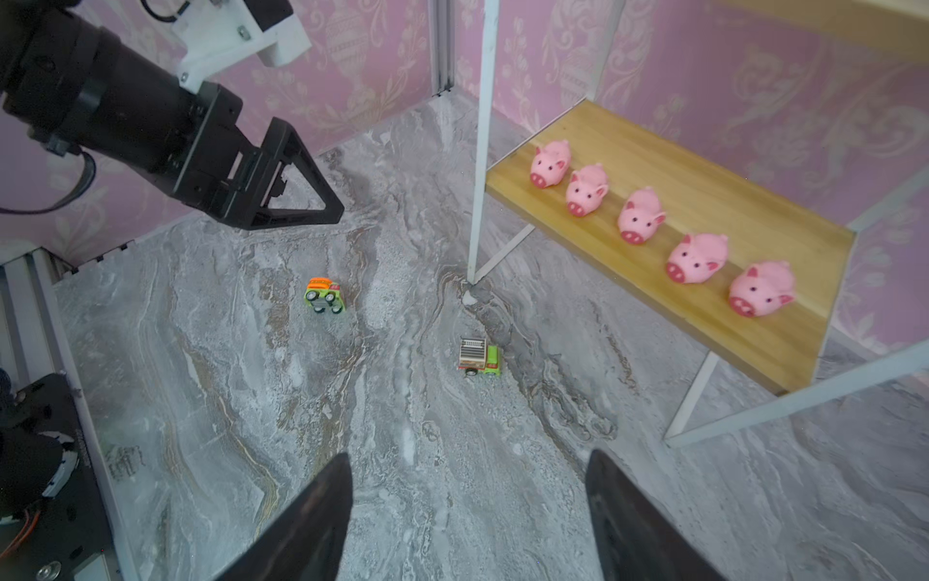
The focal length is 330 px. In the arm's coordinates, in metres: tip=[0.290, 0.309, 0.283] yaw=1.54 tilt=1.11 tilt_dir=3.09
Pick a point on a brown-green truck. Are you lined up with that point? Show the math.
Brown-green truck: pixel (479, 357)
Going straight down, the gripper lands at: (453, 523)
Error right in the picture ≈ 0.023 m
Error up in the picture ≈ 0.138 m
Picture right, in the arm's axes = (cos(yaw), sin(yaw)) = (cos(1.54), sin(1.54)) = (0.031, 1.000)
Picture up, in the arm's axes = (-sin(yaw), cos(yaw)) = (-1.000, 0.031)
Move = error right × picture right + error up × picture up = 0.023 × (0.031, 1.000) + 0.138 × (-1.000, 0.031) = (-0.137, 0.027) m
Goal = tip + move = (0.290, 0.309) + (-0.137, 0.027) = (0.153, 0.336) m
Length of the move = √((-0.137)² + 0.027²) = 0.140 m
Lined up (within 0.02 m)? 0.140 ≥ 0.02, so no
